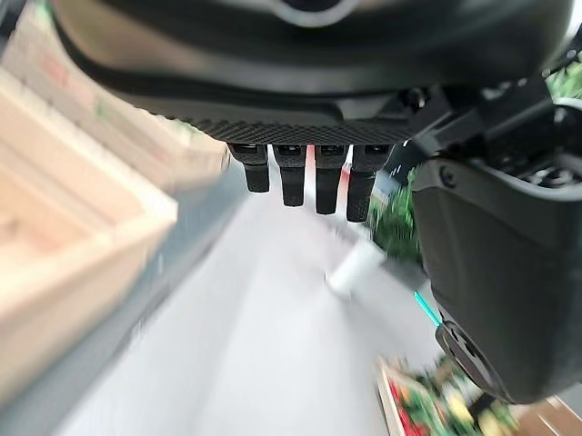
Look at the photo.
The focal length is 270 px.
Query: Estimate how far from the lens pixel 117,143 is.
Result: 57.5 centimeters
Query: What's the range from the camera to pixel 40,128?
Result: 27.4 centimeters
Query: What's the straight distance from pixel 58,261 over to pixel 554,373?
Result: 24.0 centimeters
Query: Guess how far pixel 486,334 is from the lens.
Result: 7.1 centimeters
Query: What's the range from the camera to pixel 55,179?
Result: 28.4 centimeters
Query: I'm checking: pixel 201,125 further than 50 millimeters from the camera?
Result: yes
